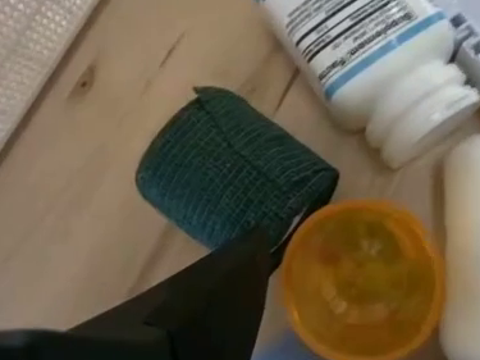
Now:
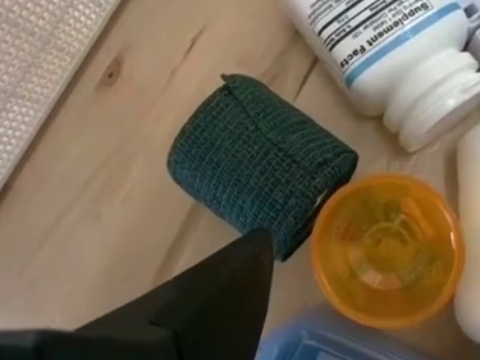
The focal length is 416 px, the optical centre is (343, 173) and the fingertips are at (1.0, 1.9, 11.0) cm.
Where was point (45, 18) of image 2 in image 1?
[10, 25]
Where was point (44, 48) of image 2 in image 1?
[9, 56]
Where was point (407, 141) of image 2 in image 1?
[390, 157]
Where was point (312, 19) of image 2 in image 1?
[290, 29]
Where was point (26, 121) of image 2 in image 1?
out of view
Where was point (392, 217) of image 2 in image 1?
[369, 246]
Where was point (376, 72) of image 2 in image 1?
[357, 85]
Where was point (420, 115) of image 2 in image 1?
[404, 130]
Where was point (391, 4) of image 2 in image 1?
[372, 13]
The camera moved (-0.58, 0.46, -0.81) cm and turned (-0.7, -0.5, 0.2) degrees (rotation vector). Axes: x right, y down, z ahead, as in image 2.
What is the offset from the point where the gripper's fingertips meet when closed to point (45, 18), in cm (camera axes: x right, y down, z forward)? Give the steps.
In image 1: (10, 25)
Lens distortion: small
With the camera's turn undone = (10, 25) rotated by (0.7, 0.5, -0.2) degrees = (14, 21)
Shift in x = 14 − 45 = -31 px
Pixels from centre = 14 − 343 = -329 px
Depth = (focal length × move right − pixels from centre × move ahead) ÷ shift = (416 × (-0.58) − (-329) × (-0.81)) ÷ (-31) = (-241.28 − 266.49) ÷ (-31) = -507.77 ÷ (-31) = 16.4 cm
Right of the camera ≈ -11.9 cm
Down from the camera ≈ -6.2 cm
From the fingertips = (right, down, depth) − fingertips = (-11.9, -6.2, 16.4) − (1.0, 1.9, 11.0) = (-12.9, -8.1, 5.4) cm
Between the fingers? no
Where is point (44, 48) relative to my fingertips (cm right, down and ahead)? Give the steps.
In image 1: (9, 56)
Lens distortion: small
With the camera's turn undone = (9, 56) rotated by (0.7, 0.5, -0.2) degrees = (13, 52)
Shift in x = 13 − 44 = -31 px
Pixels from centre = 13 − 343 = -330 px
Depth = (focal length × move right − pixels from centre × move ahead) ÷ shift = (416 × (-0.58) − (-330) × (-0.81)) ÷ (-31) = (-241.28 − 267.3) ÷ (-31) = -508.58 ÷ (-31) = 16.4 cm
Right of the camera ≈ -12.0 cm
Down from the camera ≈ -5.0 cm
From the fingertips = (right, down, depth) − fingertips = (-12.0, -5.0, 16.4) − (1.0, 1.9, 11.0) = (-13.0, -6.9, 5.4) cm
Between the fingers? no
